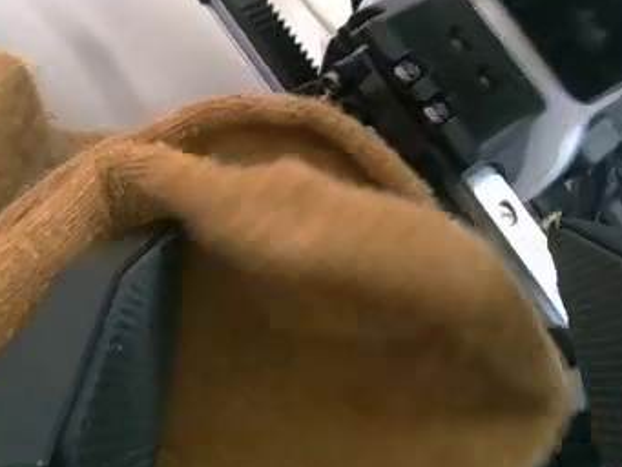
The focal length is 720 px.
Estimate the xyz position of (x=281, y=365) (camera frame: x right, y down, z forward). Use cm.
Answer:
(-0.4, 1.7, 9.7)

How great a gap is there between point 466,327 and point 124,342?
0.041m

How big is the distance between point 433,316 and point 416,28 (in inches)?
3.10

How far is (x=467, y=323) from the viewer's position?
89 millimetres

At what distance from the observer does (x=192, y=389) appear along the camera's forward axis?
0.097 m

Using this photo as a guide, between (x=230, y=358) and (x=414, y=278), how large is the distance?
0.090 ft

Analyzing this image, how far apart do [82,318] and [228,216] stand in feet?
0.074

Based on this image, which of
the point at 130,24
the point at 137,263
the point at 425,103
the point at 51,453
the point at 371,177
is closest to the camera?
the point at 51,453

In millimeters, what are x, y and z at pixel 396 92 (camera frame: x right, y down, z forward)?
(18, -29, 148)

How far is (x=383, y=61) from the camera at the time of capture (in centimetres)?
14.7

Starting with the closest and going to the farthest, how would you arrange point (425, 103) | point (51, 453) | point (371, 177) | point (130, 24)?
point (51, 453), point (371, 177), point (425, 103), point (130, 24)

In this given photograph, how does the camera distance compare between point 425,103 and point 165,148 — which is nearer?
point 165,148

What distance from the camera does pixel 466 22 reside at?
14.5 cm

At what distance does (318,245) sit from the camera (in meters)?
0.085

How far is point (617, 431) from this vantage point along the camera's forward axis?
0.086 metres

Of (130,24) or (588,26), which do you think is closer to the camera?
(588,26)

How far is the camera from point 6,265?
0.088 meters

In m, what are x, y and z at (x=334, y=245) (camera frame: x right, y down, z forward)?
(0.003, 0.001, 0.085)

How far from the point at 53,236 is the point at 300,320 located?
0.033 metres

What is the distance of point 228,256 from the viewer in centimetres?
9.0

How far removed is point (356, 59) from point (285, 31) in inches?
1.77

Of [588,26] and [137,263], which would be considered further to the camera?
[588,26]

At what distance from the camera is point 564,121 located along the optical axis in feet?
0.473
